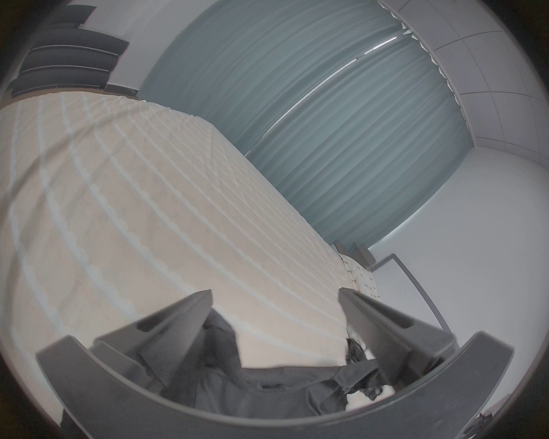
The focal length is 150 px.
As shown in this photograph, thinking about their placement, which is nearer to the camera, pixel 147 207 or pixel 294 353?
pixel 147 207

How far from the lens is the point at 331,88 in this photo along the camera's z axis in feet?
3.215

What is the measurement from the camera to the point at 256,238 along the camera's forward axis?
1.444ft

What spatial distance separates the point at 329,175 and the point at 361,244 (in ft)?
3.072

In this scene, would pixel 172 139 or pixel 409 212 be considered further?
pixel 409 212

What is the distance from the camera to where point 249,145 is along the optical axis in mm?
1268

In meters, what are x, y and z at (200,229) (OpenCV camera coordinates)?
(-0.154, 0.021, 0.290)

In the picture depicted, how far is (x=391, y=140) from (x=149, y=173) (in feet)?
5.800

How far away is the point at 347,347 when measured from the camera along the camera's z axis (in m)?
0.384

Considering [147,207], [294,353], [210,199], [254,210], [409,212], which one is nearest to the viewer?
[147,207]

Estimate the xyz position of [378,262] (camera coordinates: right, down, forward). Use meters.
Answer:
(1.103, 0.453, 1.331)

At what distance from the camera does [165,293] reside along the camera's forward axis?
16.0 centimetres

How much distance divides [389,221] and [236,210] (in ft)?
5.753

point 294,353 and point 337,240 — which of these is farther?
point 337,240

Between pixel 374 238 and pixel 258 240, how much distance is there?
5.532 feet

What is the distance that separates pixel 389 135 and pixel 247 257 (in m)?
1.645

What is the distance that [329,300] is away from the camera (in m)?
0.536

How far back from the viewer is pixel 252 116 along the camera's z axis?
45.54 inches

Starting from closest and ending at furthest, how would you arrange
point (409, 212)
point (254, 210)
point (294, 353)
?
point (294, 353) < point (254, 210) < point (409, 212)

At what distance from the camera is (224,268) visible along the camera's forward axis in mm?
274

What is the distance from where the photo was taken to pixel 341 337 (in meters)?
0.407

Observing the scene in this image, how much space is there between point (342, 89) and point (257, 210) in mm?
1358

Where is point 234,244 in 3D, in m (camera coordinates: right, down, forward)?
(-0.093, 0.060, 0.346)
